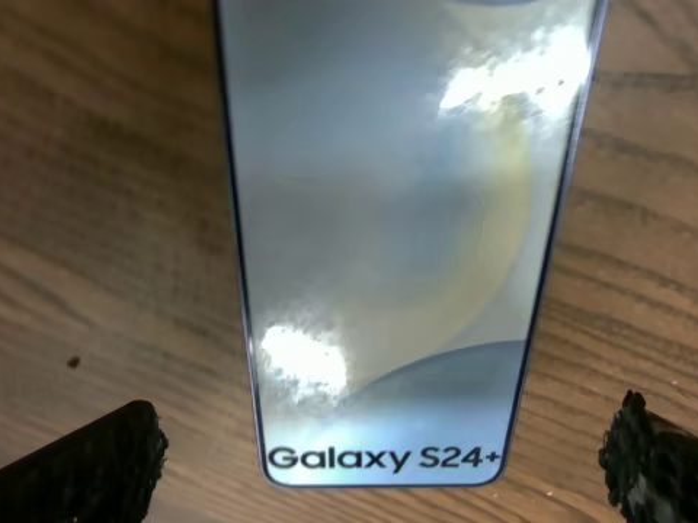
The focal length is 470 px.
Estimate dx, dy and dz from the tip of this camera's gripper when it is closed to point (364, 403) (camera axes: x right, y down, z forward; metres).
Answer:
(-0.003, 0.006, 0.039)

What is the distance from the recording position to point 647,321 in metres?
0.130

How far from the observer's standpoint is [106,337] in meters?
0.137

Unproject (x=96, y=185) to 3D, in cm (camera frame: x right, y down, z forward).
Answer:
(-6.0, -1.8, 11.8)

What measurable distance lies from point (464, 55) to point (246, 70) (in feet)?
0.145

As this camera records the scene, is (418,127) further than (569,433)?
No

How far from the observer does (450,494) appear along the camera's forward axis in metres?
0.163

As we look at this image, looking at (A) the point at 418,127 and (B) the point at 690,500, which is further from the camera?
(A) the point at 418,127

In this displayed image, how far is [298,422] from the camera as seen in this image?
0.138 meters

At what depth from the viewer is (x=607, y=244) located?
0.394 feet

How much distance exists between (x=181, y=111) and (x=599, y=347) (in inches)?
5.10

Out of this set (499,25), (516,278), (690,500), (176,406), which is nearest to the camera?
(690,500)

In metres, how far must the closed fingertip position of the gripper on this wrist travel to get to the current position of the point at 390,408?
0.041

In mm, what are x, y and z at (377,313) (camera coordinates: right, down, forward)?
(8, 13, 121)

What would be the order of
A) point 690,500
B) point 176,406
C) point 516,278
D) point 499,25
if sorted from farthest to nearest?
point 176,406, point 516,278, point 499,25, point 690,500

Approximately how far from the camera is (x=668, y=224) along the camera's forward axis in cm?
11.7

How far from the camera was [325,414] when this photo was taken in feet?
0.448

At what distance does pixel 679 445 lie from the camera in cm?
7.2

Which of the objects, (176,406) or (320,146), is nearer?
(320,146)

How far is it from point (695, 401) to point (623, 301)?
0.051 m

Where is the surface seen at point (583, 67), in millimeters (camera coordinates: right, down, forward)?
(49, -40, 93)

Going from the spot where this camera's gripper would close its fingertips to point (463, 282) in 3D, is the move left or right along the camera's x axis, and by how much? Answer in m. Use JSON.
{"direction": "right", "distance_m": 0.021}

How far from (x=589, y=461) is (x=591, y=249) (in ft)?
0.269

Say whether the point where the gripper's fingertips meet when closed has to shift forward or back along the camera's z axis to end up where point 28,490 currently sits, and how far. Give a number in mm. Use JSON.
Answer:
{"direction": "back", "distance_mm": 29}

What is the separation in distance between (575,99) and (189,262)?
0.100 meters

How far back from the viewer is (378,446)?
0.464 ft

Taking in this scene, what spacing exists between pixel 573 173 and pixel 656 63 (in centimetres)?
3.0
